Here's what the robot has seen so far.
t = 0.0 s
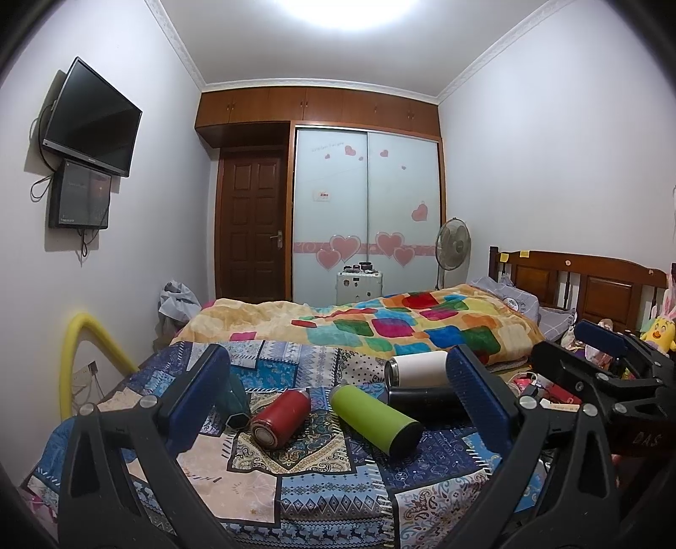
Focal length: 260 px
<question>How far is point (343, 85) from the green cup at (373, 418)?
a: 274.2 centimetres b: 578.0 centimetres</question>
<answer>a</answer>
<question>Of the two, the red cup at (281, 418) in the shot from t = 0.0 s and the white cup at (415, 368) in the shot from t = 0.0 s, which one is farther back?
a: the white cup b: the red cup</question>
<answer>a</answer>
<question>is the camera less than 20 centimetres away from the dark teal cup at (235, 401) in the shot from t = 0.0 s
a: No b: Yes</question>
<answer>a</answer>
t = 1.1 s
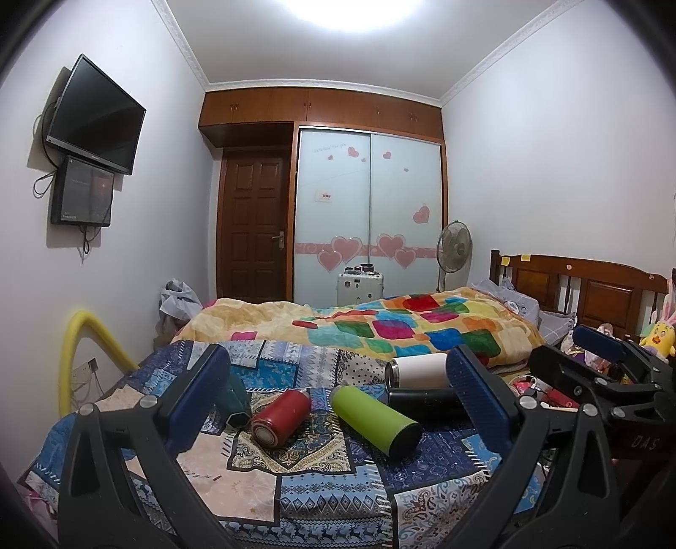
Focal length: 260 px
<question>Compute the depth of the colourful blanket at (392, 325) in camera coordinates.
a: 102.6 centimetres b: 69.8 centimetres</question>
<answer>a</answer>
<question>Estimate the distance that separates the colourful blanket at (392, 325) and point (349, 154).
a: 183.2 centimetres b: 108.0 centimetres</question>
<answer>a</answer>
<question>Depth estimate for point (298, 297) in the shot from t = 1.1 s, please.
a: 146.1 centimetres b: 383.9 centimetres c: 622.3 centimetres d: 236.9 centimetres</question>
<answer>d</answer>
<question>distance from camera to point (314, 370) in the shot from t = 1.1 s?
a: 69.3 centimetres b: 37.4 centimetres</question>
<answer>a</answer>
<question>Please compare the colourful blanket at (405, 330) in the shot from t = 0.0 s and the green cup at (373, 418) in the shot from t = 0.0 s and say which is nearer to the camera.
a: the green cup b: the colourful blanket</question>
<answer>a</answer>
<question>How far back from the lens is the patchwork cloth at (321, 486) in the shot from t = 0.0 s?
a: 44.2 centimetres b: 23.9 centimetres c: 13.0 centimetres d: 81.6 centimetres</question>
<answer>b</answer>
